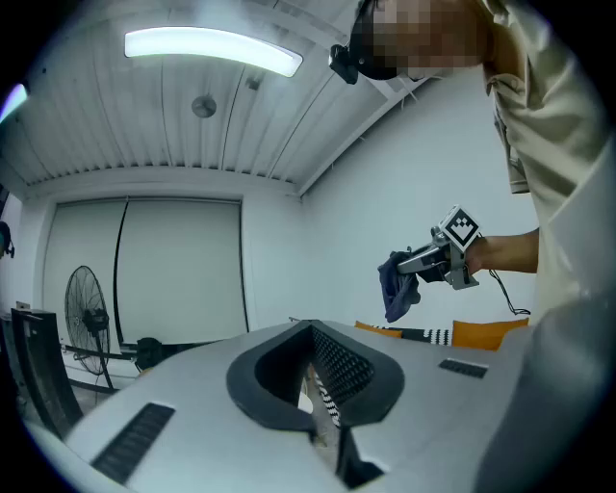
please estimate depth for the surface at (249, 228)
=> about 1900 millimeters
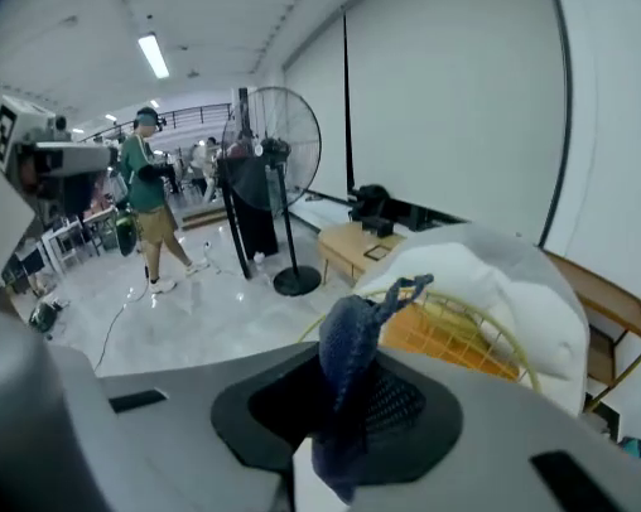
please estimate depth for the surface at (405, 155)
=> about 1206 millimeters
